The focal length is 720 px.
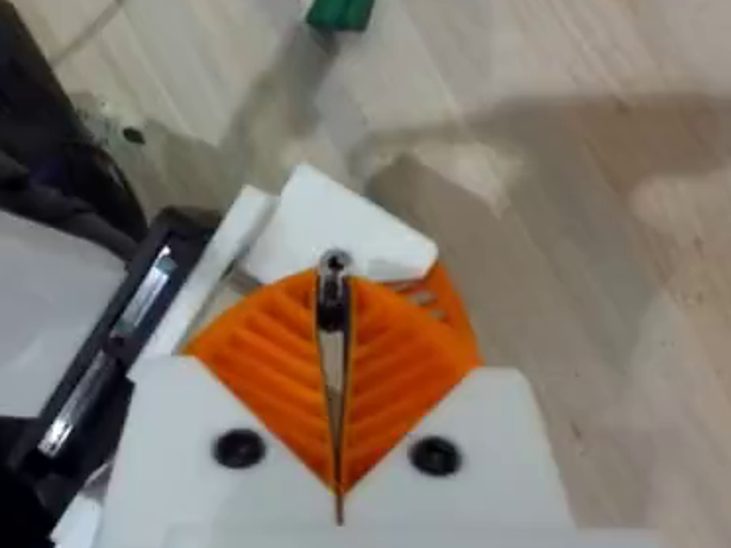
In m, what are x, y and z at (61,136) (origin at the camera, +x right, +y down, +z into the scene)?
(-0.176, -0.080, 0.405)

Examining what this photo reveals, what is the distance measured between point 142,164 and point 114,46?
0.228ft

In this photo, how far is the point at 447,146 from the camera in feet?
1.245

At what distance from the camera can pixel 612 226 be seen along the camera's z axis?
37.2 centimetres

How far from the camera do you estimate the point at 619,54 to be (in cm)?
35.4

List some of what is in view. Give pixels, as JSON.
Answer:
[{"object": "thin dark screw", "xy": [329, 293]}]

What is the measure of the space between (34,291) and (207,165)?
0.226 metres

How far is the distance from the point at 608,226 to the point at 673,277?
0.041 meters

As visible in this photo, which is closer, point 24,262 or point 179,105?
point 24,262

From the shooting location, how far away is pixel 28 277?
0.625 ft

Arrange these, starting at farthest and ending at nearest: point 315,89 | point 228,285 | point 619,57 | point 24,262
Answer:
point 315,89
point 619,57
point 228,285
point 24,262

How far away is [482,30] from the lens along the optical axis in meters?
0.365

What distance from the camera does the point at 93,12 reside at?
404mm

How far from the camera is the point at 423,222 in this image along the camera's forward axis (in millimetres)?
391

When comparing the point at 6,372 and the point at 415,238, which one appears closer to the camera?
the point at 6,372

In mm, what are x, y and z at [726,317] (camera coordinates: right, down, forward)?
(179, 21, 370)

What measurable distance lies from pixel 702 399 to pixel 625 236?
9.3cm

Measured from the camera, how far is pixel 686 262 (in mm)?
369
